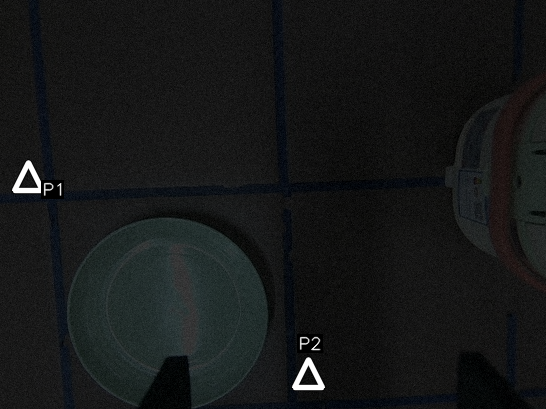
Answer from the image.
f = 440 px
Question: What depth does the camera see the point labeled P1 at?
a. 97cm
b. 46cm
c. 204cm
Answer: b

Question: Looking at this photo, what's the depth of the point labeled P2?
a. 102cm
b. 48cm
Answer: b

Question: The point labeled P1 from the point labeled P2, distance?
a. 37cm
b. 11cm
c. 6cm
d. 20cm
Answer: a

